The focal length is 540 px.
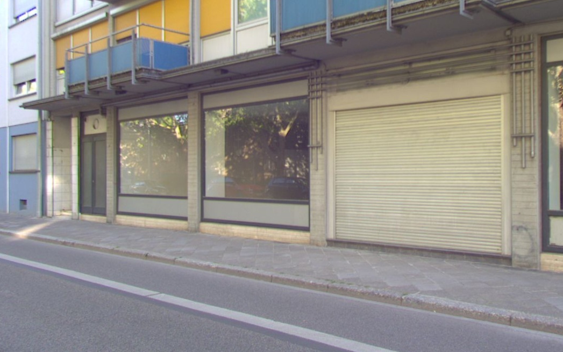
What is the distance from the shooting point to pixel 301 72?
1081 cm

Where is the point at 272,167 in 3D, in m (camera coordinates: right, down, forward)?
(-0.31, -0.30, 20.74)

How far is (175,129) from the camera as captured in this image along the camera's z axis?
1742cm

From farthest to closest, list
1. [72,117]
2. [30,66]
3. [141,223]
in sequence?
1. [30,66]
2. [72,117]
3. [141,223]

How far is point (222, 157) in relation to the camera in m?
13.7

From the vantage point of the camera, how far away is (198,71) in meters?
11.6

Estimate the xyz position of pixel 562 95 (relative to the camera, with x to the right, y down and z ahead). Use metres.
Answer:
(4.38, -1.22, 8.18)

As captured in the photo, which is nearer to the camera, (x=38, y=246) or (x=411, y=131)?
(x=411, y=131)

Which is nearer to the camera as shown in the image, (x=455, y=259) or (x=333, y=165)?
(x=455, y=259)

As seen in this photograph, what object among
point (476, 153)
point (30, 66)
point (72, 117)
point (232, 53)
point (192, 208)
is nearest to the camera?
point (476, 153)

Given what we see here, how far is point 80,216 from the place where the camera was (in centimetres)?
1746

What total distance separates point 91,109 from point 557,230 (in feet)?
45.3

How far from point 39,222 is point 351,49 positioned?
13164 millimetres

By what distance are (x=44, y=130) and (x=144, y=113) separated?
6175mm

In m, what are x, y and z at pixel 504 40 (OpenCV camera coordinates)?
(3.41, -2.01, 8.06)

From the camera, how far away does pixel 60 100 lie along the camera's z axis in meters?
16.1

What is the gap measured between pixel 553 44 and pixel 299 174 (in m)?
14.7

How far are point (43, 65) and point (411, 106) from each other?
14697 mm

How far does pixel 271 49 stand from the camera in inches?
375

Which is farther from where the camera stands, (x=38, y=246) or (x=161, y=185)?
(x=161, y=185)

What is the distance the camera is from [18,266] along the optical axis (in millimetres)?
9814

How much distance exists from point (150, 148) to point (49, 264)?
7.20 meters

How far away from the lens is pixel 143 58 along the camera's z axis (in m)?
12.3
